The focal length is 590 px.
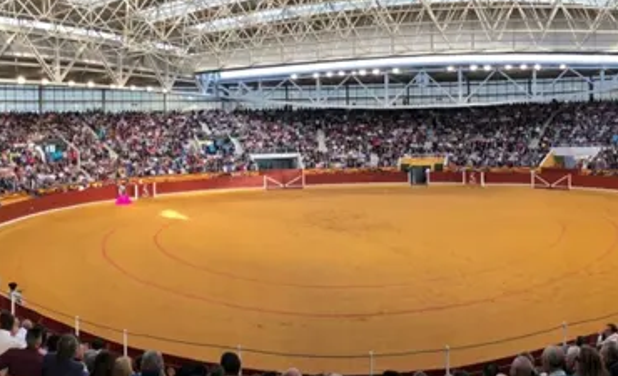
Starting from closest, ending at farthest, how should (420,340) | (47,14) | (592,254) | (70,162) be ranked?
(420,340) < (592,254) < (47,14) < (70,162)

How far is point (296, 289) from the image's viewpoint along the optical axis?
59.8ft

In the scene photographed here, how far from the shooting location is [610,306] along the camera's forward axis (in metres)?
15.0

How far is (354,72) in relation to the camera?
4647cm

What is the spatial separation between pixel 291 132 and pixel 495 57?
2337 centimetres

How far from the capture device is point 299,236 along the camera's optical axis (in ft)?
87.5

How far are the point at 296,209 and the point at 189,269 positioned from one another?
14.5 m

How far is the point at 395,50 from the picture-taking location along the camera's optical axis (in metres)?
42.7

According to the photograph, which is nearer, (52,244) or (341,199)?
(52,244)

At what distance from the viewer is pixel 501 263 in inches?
799

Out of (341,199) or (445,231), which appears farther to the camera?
(341,199)

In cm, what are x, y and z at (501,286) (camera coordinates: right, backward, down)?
(586, -1753, 300)

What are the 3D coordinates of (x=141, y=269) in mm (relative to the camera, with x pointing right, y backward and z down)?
(-5774, -21573, 2815)

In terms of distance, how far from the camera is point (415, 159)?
5124cm

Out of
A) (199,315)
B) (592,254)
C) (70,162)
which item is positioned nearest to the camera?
(199,315)

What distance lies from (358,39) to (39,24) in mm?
21316

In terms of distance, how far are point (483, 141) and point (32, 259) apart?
4049 centimetres

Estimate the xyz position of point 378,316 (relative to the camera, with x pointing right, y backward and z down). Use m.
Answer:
(1.84, -15.50, 3.34)

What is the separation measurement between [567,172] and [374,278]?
29622 millimetres

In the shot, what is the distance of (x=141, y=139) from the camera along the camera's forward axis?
177 ft

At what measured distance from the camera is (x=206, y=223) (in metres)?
31.2

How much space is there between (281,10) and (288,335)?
87.4ft

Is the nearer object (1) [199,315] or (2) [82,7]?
(1) [199,315]
